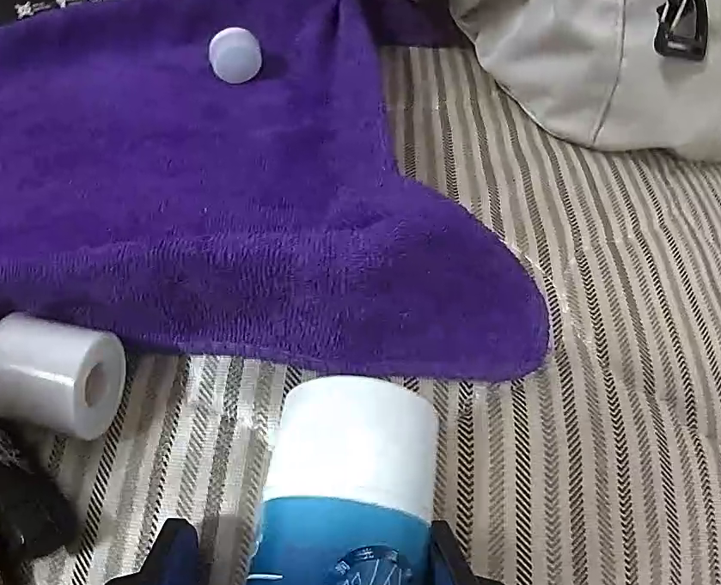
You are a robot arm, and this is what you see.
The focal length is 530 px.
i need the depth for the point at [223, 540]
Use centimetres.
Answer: 11.4 cm
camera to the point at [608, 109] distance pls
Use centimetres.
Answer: 20.4 cm
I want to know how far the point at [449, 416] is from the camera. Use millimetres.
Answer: 139 mm
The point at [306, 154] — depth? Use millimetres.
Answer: 196 mm
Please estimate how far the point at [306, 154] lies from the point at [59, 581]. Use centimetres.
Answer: 16.5 cm
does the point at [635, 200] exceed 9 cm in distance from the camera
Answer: yes
